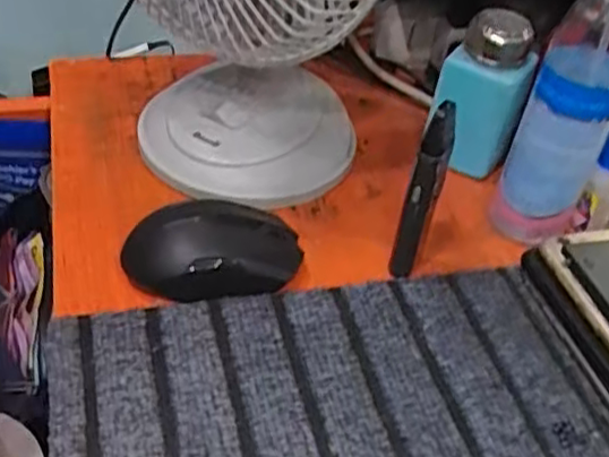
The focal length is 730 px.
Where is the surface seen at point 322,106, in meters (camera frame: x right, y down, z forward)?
(0.012, -0.087, 0.526)

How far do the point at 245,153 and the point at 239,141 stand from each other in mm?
11

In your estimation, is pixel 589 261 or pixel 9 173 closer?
pixel 589 261

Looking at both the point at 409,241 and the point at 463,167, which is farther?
the point at 463,167

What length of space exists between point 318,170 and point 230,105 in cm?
7.8

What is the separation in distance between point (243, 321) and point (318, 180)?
0.14 m

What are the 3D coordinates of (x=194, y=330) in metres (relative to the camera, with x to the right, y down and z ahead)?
(-0.060, 0.056, 0.391)

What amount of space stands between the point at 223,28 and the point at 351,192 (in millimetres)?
140

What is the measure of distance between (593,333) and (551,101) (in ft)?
0.43

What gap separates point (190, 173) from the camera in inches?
18.94

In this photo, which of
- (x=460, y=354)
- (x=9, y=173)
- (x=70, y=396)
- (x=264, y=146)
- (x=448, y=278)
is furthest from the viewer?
(x=9, y=173)

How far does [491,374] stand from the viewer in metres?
0.39

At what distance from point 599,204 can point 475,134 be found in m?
0.09

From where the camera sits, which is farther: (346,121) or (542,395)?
(346,121)

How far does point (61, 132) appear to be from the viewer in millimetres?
547

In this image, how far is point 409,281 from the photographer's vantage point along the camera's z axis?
438 mm

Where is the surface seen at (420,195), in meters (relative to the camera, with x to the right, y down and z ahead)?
(0.062, -0.018, 0.398)

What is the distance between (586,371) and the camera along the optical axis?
1.311 ft

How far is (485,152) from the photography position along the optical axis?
0.52 m

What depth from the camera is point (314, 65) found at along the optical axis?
616mm

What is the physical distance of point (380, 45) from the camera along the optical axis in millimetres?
642

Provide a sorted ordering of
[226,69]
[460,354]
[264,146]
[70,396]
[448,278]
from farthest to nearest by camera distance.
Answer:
[226,69] > [264,146] > [448,278] > [460,354] > [70,396]

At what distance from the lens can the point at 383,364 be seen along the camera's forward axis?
0.39 m
